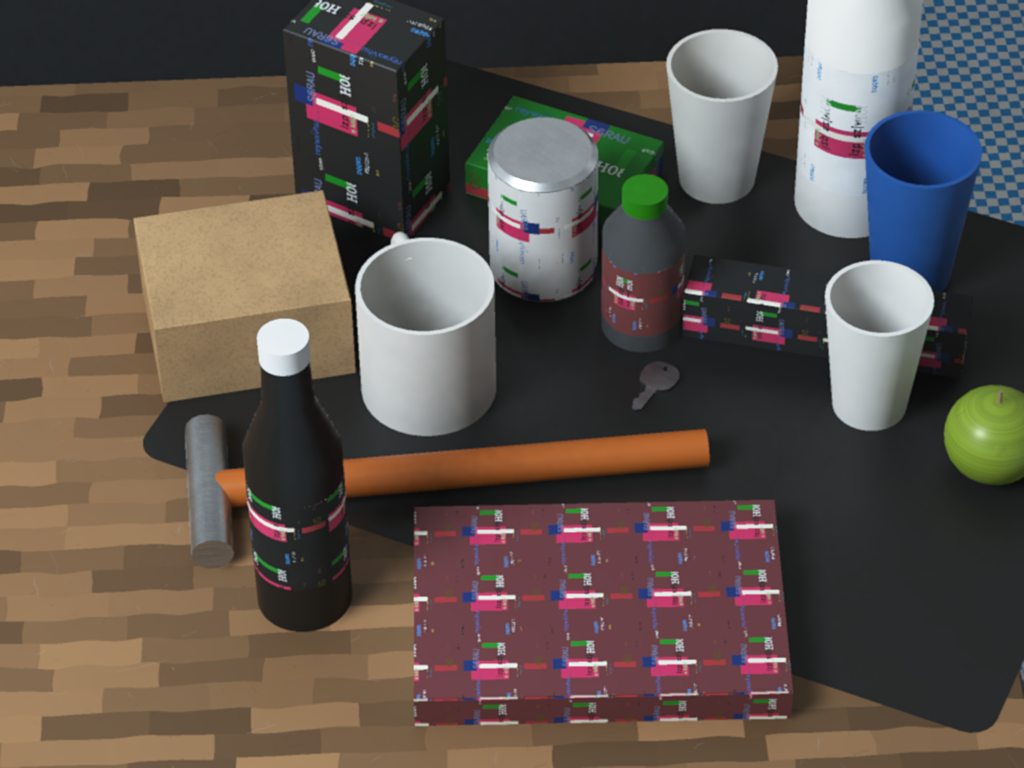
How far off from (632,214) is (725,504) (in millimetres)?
205

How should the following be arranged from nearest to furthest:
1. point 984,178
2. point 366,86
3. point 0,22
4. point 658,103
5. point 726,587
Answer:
point 726,587 < point 366,86 < point 658,103 < point 0,22 < point 984,178

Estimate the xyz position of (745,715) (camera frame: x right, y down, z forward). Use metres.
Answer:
(0.142, 0.202, 2.026)

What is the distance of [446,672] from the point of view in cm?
202.4

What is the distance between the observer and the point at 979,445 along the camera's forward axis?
2.122 meters

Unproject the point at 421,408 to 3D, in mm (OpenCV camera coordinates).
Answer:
(-59, 16, 2177)

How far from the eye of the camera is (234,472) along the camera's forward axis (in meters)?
2.141

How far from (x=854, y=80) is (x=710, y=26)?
0.451 m

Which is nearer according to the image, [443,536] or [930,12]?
[443,536]

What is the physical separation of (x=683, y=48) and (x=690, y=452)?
319mm

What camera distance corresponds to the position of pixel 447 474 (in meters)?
2.145

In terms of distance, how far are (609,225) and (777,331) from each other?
0.138 meters

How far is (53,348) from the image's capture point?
2257 millimetres

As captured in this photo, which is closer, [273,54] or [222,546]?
[222,546]

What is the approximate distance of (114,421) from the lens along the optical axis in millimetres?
2209

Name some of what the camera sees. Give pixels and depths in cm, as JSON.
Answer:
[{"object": "cup", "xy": [720, 111], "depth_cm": 227.4}, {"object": "box", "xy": [240, 290], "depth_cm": 219.3}]

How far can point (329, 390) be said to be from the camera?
2226 mm

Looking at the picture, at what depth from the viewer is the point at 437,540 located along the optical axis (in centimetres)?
209.9
